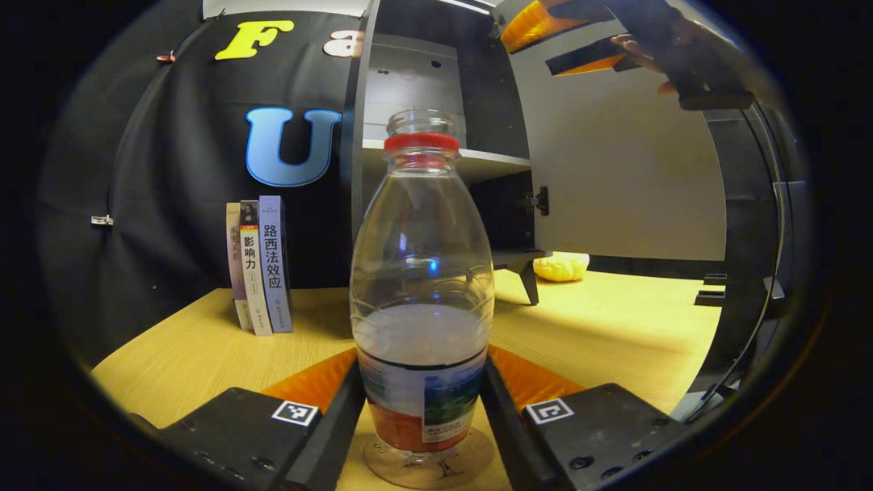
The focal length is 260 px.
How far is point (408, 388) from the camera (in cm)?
8.8
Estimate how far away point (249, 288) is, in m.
0.330
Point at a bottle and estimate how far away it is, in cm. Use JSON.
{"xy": [423, 261], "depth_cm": 9.2}
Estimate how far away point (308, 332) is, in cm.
39.1
